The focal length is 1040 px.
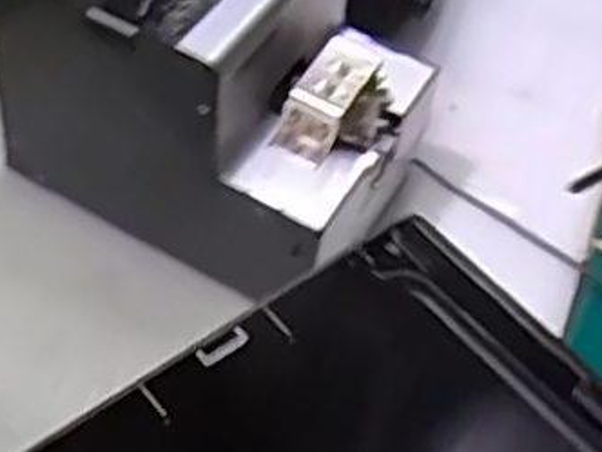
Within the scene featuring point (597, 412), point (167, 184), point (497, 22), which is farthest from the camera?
point (497, 22)

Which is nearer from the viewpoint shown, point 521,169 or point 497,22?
point 521,169

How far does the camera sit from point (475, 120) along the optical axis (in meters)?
0.609

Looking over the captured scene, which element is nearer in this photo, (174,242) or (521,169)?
(174,242)

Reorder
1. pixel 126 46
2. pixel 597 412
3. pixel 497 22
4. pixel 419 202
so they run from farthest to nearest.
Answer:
pixel 497 22 → pixel 419 202 → pixel 126 46 → pixel 597 412

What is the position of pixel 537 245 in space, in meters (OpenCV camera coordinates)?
(0.121, 0.010, 0.543)

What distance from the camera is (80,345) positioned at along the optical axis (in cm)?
47.8

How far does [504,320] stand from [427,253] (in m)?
0.037

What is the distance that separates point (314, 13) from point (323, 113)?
80 mm

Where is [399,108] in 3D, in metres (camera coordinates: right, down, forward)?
(0.046, -0.055, 0.490)

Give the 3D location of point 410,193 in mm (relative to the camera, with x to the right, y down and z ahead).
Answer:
(59, -18, 566)

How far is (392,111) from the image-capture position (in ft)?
1.604

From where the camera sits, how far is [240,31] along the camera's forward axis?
45.1 cm

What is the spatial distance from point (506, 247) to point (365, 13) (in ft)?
0.513

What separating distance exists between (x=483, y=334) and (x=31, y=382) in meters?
0.218

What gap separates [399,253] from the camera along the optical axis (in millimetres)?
371

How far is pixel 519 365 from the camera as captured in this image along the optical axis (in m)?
0.339

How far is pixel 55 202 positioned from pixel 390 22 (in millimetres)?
220

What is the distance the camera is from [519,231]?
550 mm

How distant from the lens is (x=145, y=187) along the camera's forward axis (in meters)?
0.487

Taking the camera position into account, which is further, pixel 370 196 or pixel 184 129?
pixel 370 196

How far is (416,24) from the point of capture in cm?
60.9

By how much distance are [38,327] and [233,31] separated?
0.535 ft
